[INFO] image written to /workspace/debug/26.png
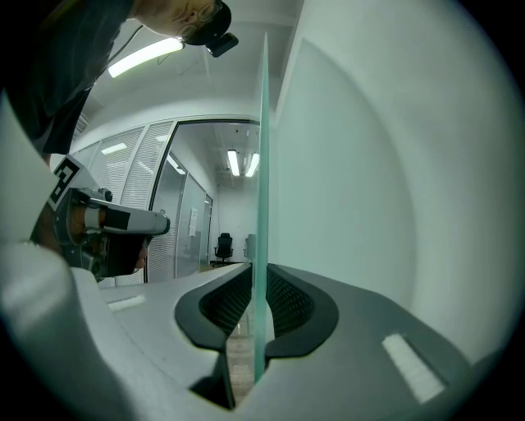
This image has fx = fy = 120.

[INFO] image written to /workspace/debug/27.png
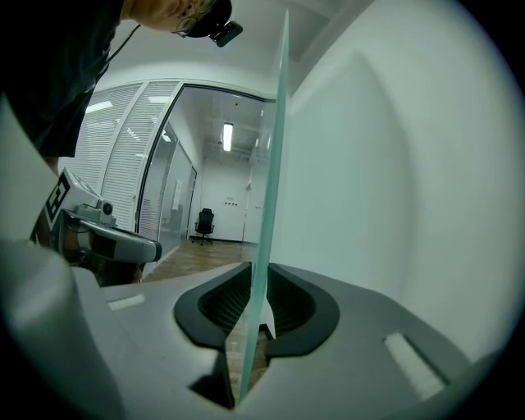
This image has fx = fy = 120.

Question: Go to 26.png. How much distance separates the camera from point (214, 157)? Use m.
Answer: 3.21

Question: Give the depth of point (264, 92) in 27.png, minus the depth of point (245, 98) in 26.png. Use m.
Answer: -0.17

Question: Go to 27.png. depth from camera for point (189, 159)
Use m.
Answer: 2.44

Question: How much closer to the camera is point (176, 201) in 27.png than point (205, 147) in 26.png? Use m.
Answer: 0.55

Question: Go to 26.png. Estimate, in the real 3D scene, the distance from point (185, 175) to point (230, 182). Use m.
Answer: 2.24

